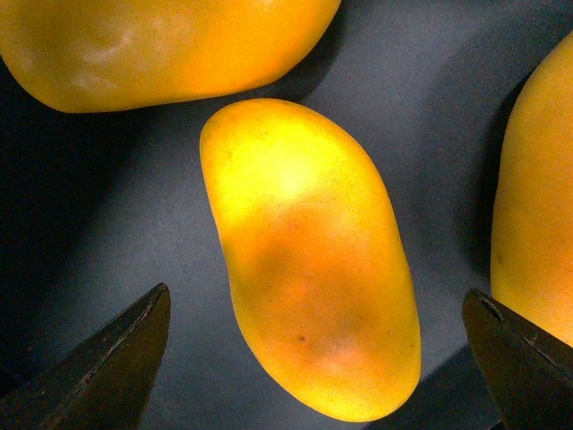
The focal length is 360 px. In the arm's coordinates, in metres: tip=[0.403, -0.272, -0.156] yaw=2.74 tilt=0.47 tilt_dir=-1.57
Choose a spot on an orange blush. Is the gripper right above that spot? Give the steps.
Orange blush: at (309, 255)
Going straight down, the gripper lands at: (316, 294)
Error right in the picture ≈ -0.002 m
Error up in the picture ≈ 0.012 m
Picture right, in the arm's axes = (cos(yaw), sin(yaw)) = (cos(2.74), sin(2.74)) = (-0.920, 0.391)
Picture up, in the arm's axes = (-sin(yaw), cos(yaw)) = (-0.391, -0.920)
Move = error right × picture right + error up × picture up = -0.002 × (-0.920, 0.391) + 0.012 × (-0.391, -0.920) = (-0.003, -0.012) m
Target = tip + move = (0.403, -0.272) + (-0.003, -0.012) = (0.400, -0.284) m
Distance to move = √((-0.003)² + (-0.012)²) = 0.012 m
Lined up (within 0.02 m)? 0.012 < 0.02, so yes
